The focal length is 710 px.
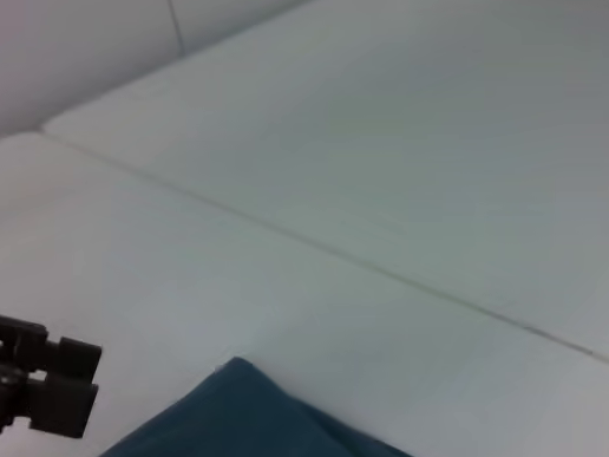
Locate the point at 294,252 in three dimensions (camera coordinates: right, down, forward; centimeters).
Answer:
(-0.7, 1.6, 48.1)

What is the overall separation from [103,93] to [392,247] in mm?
478

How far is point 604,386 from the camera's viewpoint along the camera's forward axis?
0.340 metres

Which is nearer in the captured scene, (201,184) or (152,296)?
(152,296)

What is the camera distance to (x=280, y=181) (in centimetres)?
57.1

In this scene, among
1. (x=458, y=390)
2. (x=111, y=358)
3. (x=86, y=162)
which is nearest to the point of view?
(x=458, y=390)

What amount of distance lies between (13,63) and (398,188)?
1.549 feet

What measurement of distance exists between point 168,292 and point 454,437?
0.216 metres

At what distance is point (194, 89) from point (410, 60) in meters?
0.233

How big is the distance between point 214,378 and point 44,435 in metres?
0.090

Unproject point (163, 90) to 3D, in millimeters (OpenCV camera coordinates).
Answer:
(-154, -151, 793)

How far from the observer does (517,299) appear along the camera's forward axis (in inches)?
15.86

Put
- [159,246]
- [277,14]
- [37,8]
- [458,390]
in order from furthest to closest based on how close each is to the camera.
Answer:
1. [277,14]
2. [37,8]
3. [159,246]
4. [458,390]

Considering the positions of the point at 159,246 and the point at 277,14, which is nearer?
the point at 159,246

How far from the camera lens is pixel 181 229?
0.533 meters

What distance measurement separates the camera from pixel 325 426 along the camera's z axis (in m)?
0.345

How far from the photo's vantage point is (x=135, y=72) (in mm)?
873

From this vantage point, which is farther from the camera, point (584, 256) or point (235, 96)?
point (235, 96)

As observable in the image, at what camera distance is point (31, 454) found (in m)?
0.367

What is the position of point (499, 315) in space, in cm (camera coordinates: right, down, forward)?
(10.8, 4.9, 39.4)

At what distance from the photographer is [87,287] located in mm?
486

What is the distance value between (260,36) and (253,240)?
1.555ft

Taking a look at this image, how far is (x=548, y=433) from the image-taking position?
32.2 cm
